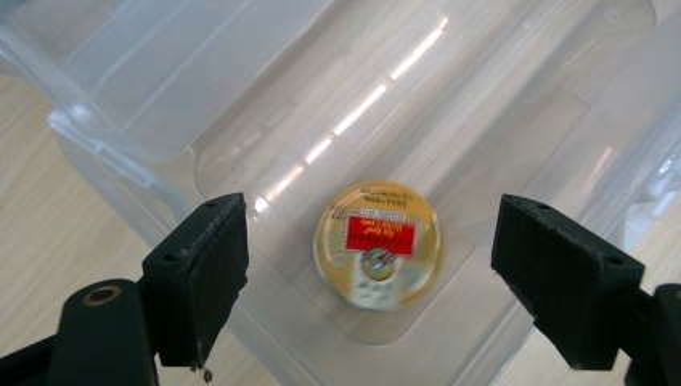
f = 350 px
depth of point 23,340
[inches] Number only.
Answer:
8.5
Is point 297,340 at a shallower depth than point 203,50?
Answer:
yep
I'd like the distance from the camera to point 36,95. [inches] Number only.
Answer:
9.7
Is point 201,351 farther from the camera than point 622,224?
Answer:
nope
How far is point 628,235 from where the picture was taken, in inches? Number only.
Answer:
8.4
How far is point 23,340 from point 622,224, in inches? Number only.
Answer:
14.9
